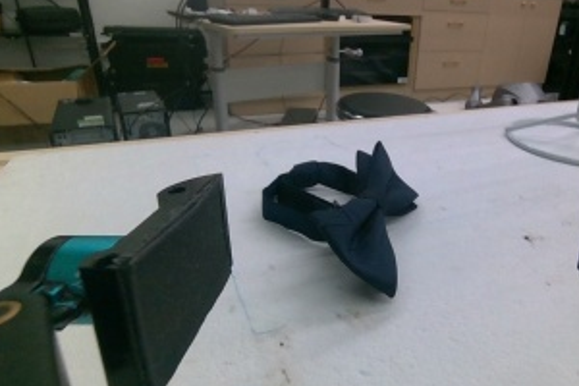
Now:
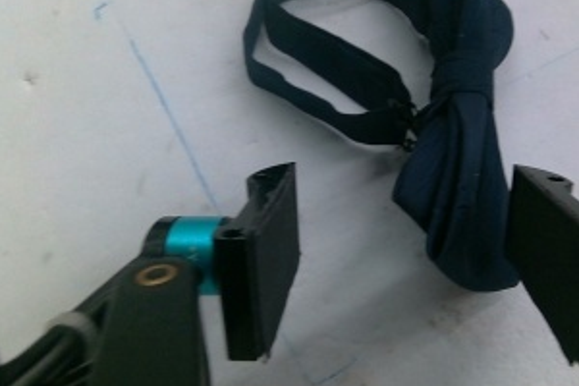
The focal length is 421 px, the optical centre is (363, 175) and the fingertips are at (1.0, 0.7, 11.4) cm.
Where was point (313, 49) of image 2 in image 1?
[297, 200]
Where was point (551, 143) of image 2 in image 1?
[438, 249]
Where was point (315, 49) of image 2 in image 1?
[298, 200]
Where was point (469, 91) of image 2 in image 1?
[366, 198]
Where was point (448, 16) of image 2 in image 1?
[366, 180]
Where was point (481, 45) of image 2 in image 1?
[379, 185]
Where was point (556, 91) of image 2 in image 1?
[446, 229]
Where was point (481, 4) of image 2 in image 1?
[381, 173]
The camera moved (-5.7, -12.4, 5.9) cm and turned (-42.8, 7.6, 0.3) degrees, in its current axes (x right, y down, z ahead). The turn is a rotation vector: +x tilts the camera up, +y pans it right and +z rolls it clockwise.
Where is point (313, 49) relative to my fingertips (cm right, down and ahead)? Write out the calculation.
Match in image 1: (297, 200)
Lens distortion: small
Without the rotation = (297, 200) rotated by (42.8, -7.6, -0.3) degrees = (205, -177)
Parallax in y = -177 − 49 = -226 px
Pixels from centre = -177 − 175 = -352 px
Depth = (focal length × move down − pixels from centre × move ahead) ÷ parallax = (421 × (-12.4) − (-352) × 5.9) ÷ (-226) = (-5220.4 − (-2076.8)) ÷ (-226) = -3143.6 ÷ (-226) = 13.9 cm
Right of the camera = (x − centre x) × depth ÷ focal length = (313 − 363) × 13.9 ÷ 421 = -1.7 cm
Down from the camera = (y − centre y) × depth ÷ focal length = (49 − 175) × 13.9 ÷ 421 = -4.2 cm
From the fingertips = (right, down, depth) − fingertips = (-1.7, -4.2, 13.9) − (1.0, 0.7, 11.4) = (-2.7, -4.9, 2.5) cm
Between the fingers? no
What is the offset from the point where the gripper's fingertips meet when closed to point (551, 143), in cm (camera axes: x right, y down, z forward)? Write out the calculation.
Match in image 1: (438, 249)
Lens distortion: small
Without the rotation = (438, 249) rotated by (42.8, -7.6, -0.3) degrees = (386, -96)
Parallax in y = -96 − 143 = -239 px
Pixels from centre = -96 − 175 = -271 px
Depth = (focal length × move down − pixels from centre × move ahead) ÷ parallax = (421 × (-12.4) − (-271) × 5.9) ÷ (-239) = (-5220.4 − (-1598.9)) ÷ (-239) = -3621.5 ÷ (-239) = 15.2 cm
Right of the camera = (x − centre x) × depth ÷ focal length = (551 − 363) × 15.2 ÷ 421 = 6.8 cm
Down from the camera = (y − centre y) × depth ÷ focal length = (143 − 175) × 15.2 ÷ 421 = -1.2 cm
From the fingertips = (right, down, depth) − fingertips = (6.8, -1.2, 15.2) − (1.0, 0.7, 11.4) = (5.8, -1.9, 3.8) cm
Between the fingers? no
